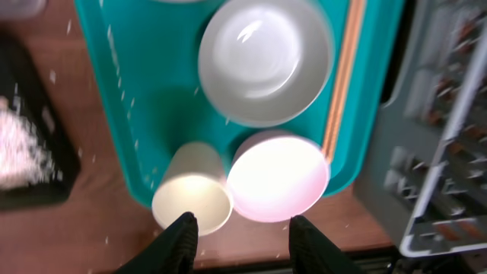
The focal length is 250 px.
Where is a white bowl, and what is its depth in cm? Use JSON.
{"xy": [266, 60], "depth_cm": 25.9}
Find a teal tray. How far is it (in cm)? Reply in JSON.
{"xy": [170, 118], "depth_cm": 28.1}
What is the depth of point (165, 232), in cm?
7.6
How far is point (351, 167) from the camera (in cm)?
33.6
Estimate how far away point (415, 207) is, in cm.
25.9
